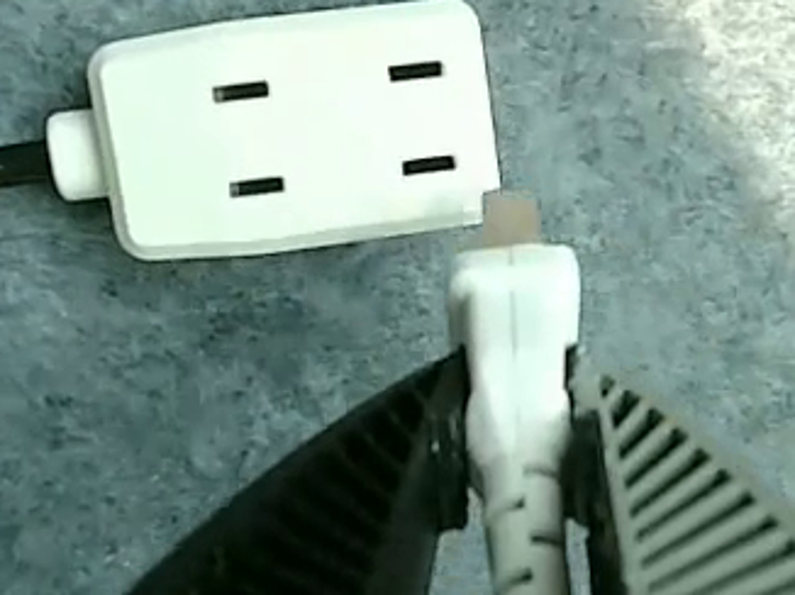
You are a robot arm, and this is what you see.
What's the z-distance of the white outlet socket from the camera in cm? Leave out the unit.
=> 14.0
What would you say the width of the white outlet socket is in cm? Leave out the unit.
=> 3.0
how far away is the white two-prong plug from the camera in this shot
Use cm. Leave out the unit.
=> 12.3
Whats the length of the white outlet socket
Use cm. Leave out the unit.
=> 5.9
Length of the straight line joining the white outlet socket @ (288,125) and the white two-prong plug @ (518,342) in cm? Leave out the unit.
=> 4.3
